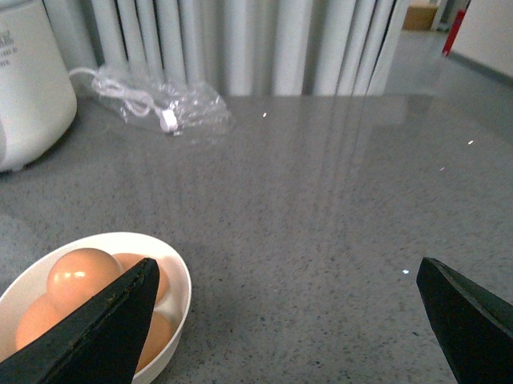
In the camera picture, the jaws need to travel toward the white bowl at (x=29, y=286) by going down.
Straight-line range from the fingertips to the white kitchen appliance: 0.379 metres.
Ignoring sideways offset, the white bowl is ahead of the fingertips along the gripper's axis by 0.075 metres.
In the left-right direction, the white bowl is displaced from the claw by 0.159 metres left.
